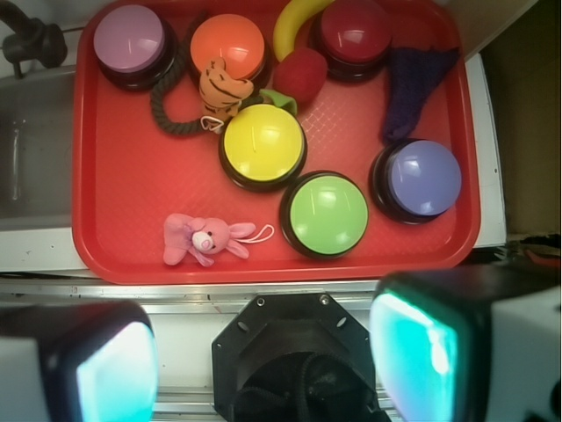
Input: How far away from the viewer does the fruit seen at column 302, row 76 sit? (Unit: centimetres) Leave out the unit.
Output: 25.8
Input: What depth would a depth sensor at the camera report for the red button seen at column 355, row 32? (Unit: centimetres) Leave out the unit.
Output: 26.9
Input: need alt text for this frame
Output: Wrist camera view of colorful round buttons and small plush toys on a tray beside a sink, with gripper fingers in the foreground.
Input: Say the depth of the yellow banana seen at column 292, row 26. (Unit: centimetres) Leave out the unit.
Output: 28.0
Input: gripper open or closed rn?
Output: It's open, with the two fingers spread well apart.
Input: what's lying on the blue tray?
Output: Tray is red; it holds round buttons and soft toys.
